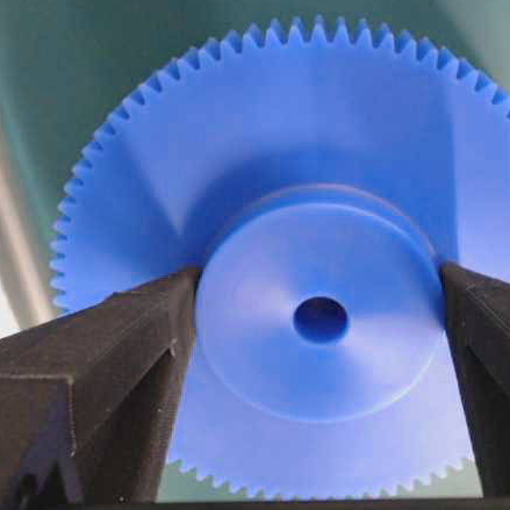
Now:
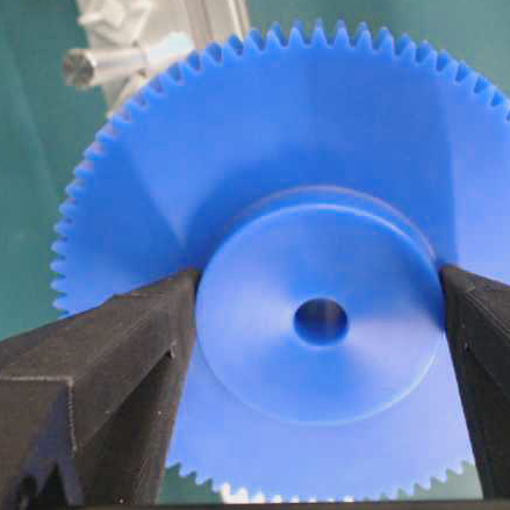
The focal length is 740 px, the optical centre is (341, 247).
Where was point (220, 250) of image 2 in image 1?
moved
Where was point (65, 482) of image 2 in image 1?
on the gripper
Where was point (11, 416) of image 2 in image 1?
on the gripper
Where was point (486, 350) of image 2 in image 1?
on the gripper
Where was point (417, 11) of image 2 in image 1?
out of view
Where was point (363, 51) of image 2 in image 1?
moved
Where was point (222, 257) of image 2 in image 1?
moved
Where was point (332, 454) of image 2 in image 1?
out of view
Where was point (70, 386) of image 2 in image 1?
on the gripper
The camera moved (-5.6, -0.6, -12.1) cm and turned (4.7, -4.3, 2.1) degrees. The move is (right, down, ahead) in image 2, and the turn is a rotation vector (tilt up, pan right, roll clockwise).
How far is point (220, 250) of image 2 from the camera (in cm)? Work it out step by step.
In image 1: it moved, so can't triangulate
Depth ≈ 15.4 cm
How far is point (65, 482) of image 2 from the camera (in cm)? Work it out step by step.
In image 1: it moves with the camera, so can't triangulate
Depth ≈ 10.0 cm
